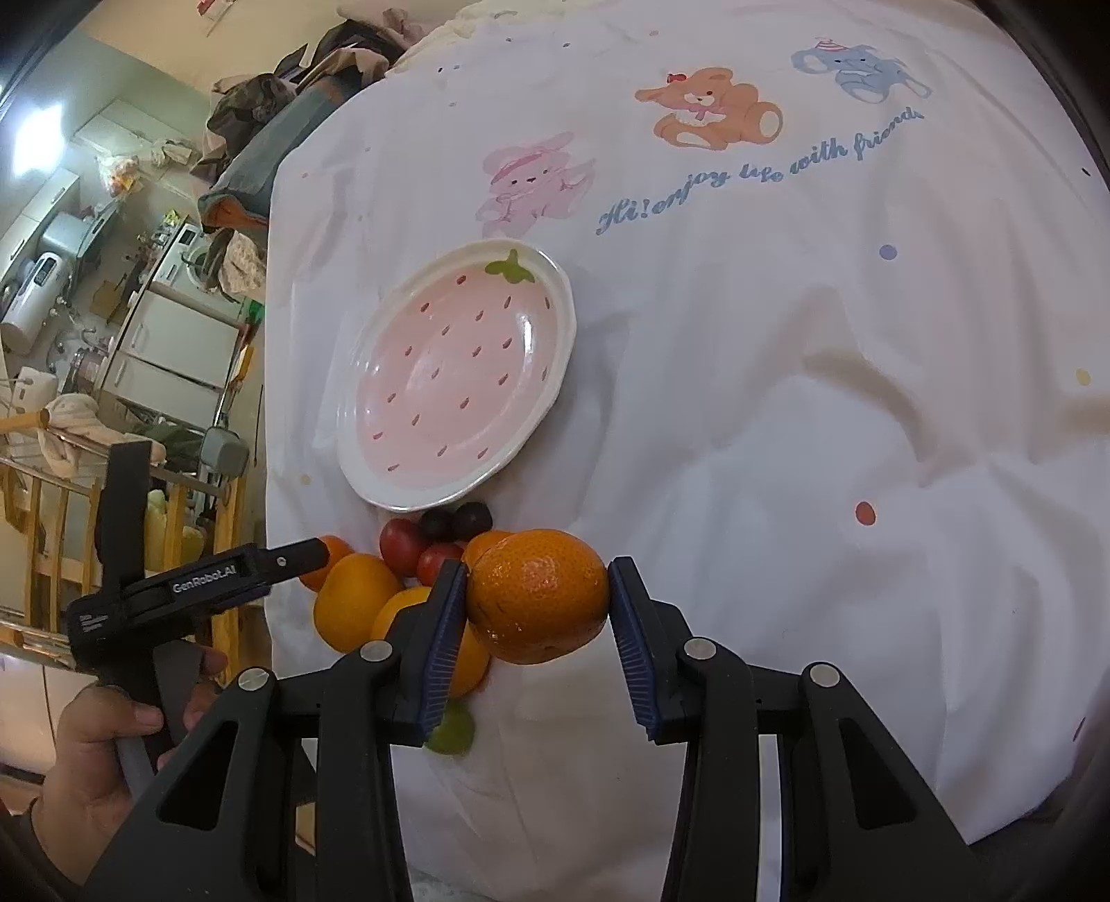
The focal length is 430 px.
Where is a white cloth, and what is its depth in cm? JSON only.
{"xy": [764, 377], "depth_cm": 17.3}
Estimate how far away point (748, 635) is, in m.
0.141
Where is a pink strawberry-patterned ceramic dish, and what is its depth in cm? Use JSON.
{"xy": [460, 358], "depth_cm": 28.9}
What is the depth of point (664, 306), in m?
0.207
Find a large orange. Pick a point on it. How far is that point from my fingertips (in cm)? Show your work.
Where the fingertips would meet: pixel (542, 579), depth ≈ 12.9 cm
Large orange: pixel (538, 593), depth ≈ 10.1 cm
Ahead = object depth - fingertip depth = 10.1 - 12.9 = -2.8 cm
Right of the fingertips ≈ -0.1 cm
Down from the fingertips ≈ -0.4 cm
Straight-line distance = √(ahead² + right² + down²) = √((-2.8)² + (-0.1)² + (-0.4)²) = 2.8 cm
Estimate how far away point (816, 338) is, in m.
0.161
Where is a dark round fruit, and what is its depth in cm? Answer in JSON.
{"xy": [472, 518], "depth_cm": 23.1}
